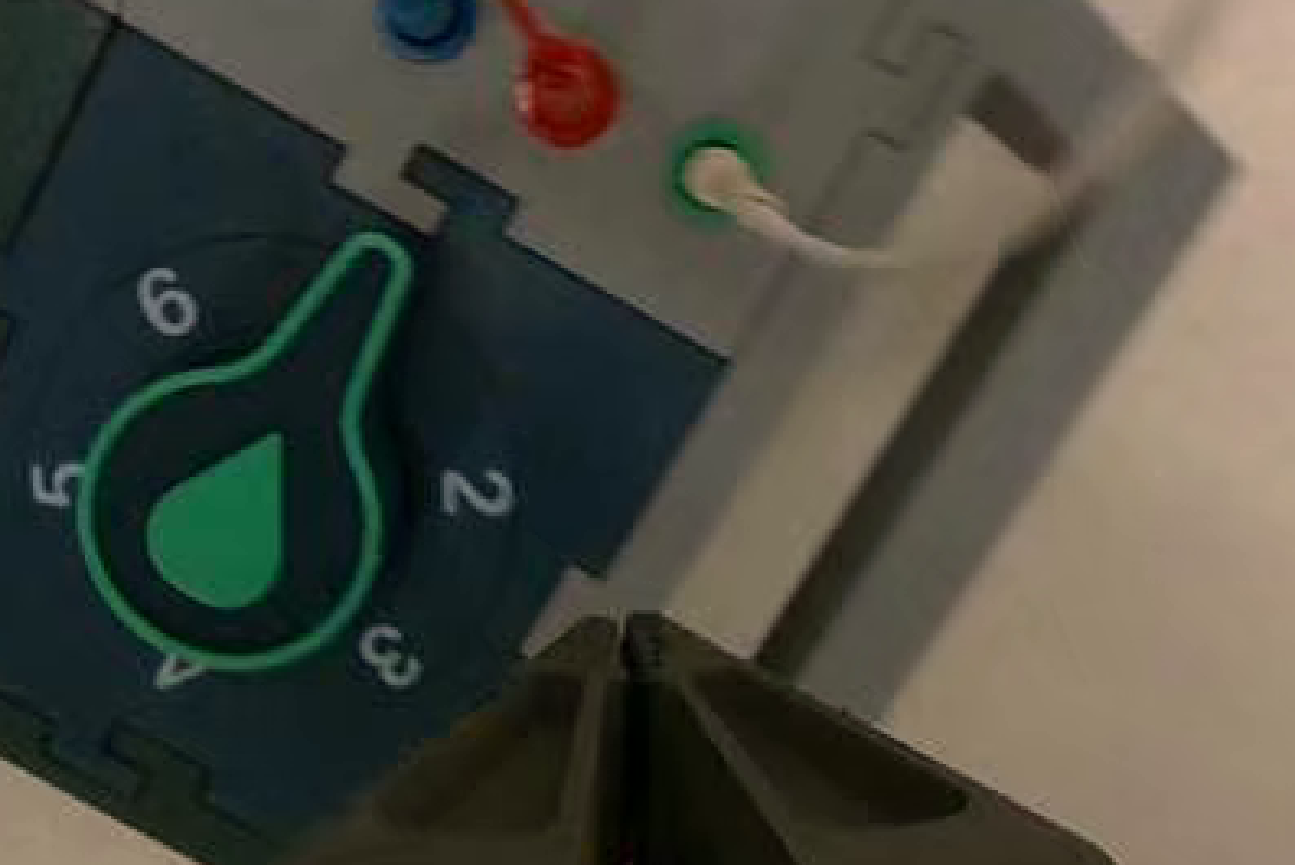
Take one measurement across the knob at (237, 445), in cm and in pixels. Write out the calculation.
Physical span ≈ 3.9 cm
Edge pixels: (95, 434), (384, 458)
Span in the image = √((384 - 95)² + (458 - 434)²) = 290 px
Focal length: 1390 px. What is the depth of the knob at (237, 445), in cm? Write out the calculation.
Distance = focal length · physical span / span in the image = 1390 · 3.9 / 290 = 18.7 cm
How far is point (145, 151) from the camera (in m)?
0.20
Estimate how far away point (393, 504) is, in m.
0.20
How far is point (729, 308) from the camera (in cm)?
19.7
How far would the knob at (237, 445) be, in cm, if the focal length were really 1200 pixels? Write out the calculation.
Distance = focal length · physical span / span in the image = 1200 · 3.9 / 290 = 16.1 cm
